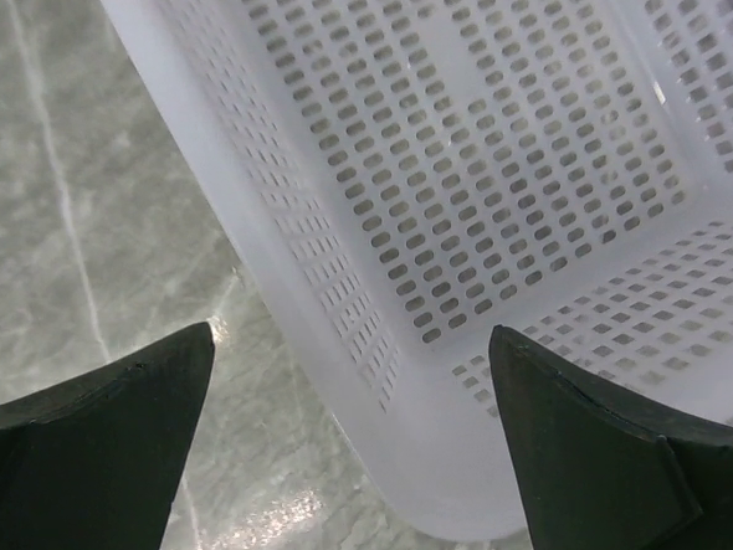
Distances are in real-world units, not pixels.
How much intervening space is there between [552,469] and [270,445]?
0.187 m

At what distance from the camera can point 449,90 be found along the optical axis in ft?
0.871

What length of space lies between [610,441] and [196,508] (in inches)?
9.38

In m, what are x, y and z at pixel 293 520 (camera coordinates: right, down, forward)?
(-0.038, 0.130, 0.256)

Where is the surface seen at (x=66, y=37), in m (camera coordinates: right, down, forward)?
(-0.155, -0.122, 0.250)

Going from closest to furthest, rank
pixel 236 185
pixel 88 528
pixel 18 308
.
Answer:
1. pixel 88 528
2. pixel 236 185
3. pixel 18 308

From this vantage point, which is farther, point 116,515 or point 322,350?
point 322,350

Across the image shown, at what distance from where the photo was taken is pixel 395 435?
0.540 ft

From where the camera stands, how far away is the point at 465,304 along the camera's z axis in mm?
263

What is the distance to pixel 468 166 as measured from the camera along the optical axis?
10.46 inches

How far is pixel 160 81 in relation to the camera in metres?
0.149

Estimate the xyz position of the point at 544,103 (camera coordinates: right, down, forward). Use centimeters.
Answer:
(9.9, -9.5, 26.9)

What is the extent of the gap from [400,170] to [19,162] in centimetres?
19.6

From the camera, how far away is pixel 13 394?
0.807ft

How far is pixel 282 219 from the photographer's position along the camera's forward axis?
6.98 inches

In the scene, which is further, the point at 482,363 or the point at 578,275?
the point at 578,275

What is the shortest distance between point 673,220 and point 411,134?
0.154 meters

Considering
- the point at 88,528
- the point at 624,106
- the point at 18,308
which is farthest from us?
the point at 624,106

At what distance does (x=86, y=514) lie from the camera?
84 mm

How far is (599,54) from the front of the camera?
0.272m

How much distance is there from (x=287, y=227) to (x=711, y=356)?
16.1cm

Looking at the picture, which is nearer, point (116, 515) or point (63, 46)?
point (116, 515)

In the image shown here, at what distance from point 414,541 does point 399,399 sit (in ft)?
0.373
